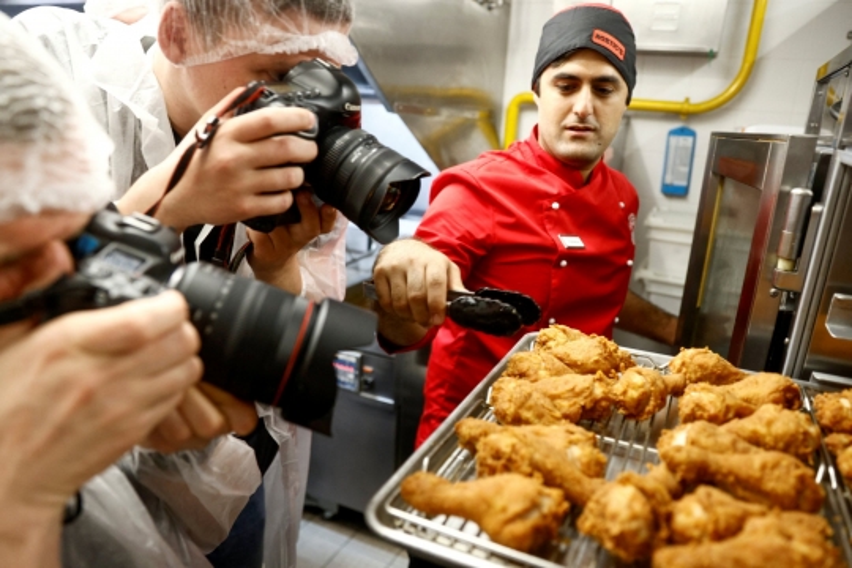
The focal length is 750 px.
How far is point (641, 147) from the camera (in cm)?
178.0
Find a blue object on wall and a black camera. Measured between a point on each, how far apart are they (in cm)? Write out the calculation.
Blue object on wall: at (679, 161), depth ~ 173.9 cm
Black camera: at (221, 316), depth ~ 56.5 cm
Gap across the image ~ 80.5 cm
Depth gap = 173.9 - 56.5 = 117.4 cm
Total distance = sqrt(gap across the image**2 + depth gap**2) = sqrt(80.5**2 + 117.4**2) = 142.3 cm
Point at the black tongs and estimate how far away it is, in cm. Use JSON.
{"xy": [486, 310], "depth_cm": 81.4}
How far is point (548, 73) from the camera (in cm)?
130.8
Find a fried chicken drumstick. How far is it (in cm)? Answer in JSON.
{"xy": [748, 475], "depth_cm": 63.9}
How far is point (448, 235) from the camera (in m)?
1.229
